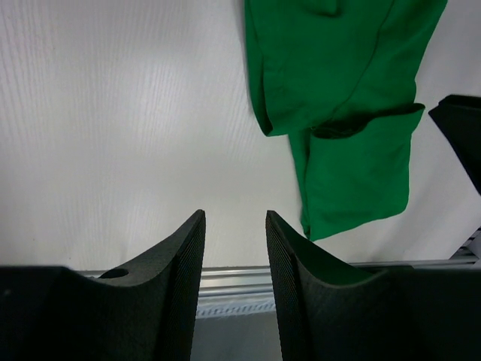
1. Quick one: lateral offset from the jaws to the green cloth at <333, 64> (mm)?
93 right
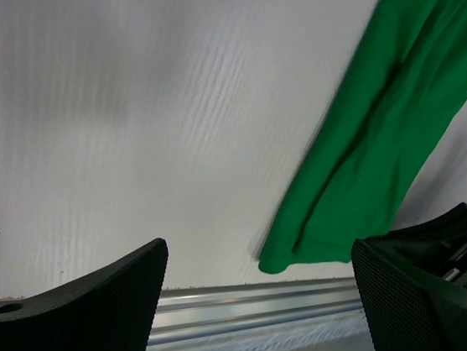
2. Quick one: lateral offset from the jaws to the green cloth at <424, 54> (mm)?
125 right
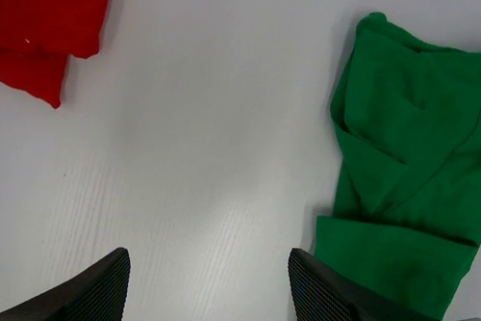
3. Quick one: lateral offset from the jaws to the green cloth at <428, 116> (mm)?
206 right
